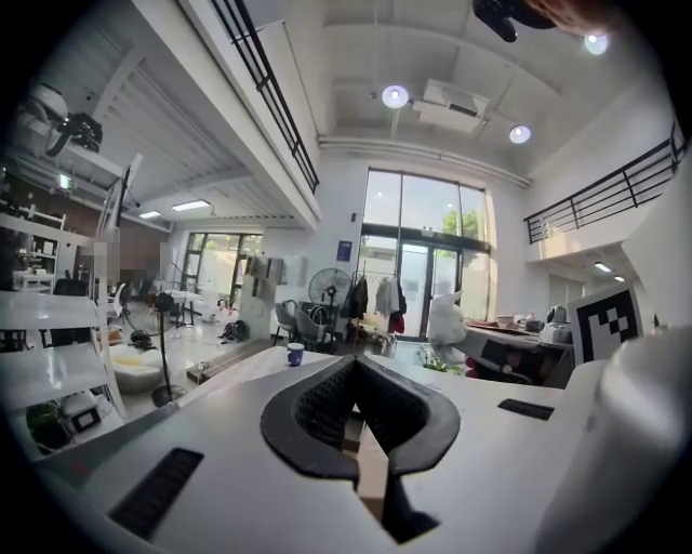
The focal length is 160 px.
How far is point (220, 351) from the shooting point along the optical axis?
2.228 m

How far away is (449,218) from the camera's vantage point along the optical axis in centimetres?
383.0

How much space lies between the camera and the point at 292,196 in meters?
2.360

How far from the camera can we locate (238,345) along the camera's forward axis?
267.2 centimetres

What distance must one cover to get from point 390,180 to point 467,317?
4145 millimetres

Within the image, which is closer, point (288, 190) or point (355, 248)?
point (288, 190)

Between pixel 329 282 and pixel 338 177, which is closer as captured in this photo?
pixel 329 282

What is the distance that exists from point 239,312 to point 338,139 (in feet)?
15.692

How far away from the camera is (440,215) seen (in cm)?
384.5

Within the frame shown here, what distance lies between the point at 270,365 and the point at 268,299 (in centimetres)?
287.2

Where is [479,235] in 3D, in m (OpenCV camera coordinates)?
(3.558, -1.143, 3.778)

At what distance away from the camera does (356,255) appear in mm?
3622

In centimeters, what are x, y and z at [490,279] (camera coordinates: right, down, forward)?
(370.6, 8.4, 358.0)

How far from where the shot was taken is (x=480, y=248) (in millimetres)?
3693

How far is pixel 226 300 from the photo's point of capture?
12.778 feet

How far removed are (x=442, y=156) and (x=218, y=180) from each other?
490.8 cm

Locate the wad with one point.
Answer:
[446, 317]

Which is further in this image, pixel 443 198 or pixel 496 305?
pixel 443 198
